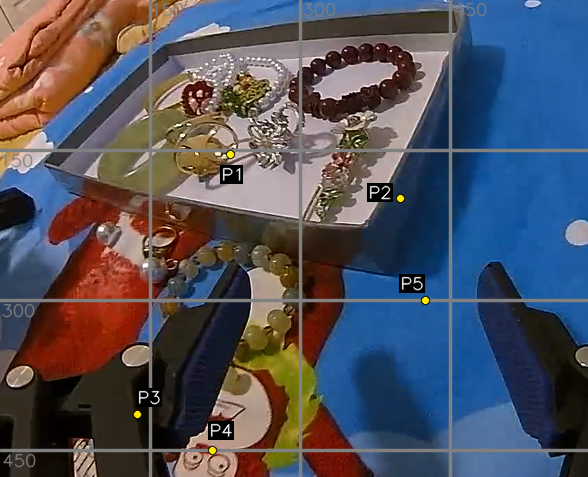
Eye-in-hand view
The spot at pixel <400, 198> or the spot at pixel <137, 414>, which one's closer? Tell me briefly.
The spot at pixel <137, 414>, it seems.
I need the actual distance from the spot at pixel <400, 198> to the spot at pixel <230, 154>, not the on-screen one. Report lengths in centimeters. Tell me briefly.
Best guess: 13.0 centimetres.
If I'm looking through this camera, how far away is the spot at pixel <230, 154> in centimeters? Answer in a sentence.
It's about 25.6 centimetres away.
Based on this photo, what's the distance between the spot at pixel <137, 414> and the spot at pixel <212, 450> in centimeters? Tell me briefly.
approx 9.8 centimetres
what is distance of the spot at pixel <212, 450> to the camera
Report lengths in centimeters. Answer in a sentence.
The depth is 15.0 centimetres.
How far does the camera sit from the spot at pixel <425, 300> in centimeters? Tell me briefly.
Estimated at 15.4 centimetres.
